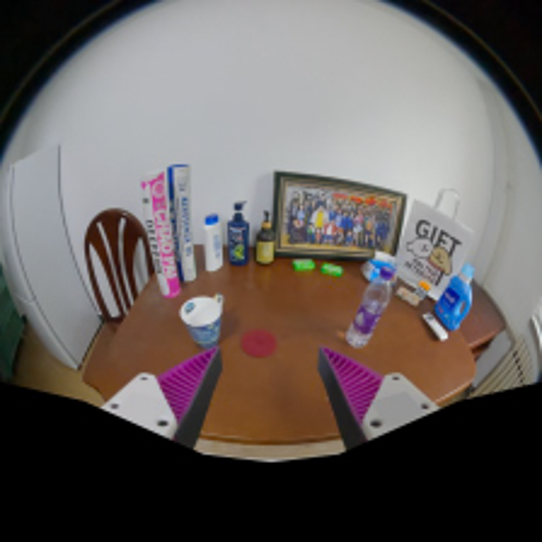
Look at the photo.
Camera-to-counter at pixel (279, 383) range?
[1] 12 cm [2] 22 cm [3] 42 cm
Answer:
[3]
Camera-to-bottle at pixel (371, 301) range?
[1] 26 cm [2] 16 cm [3] 43 cm [4] 71 cm
Answer:
[3]
Camera-to-gift bag at pixel (434, 245) range?
[1] 65 cm [2] 97 cm
Answer:
[1]
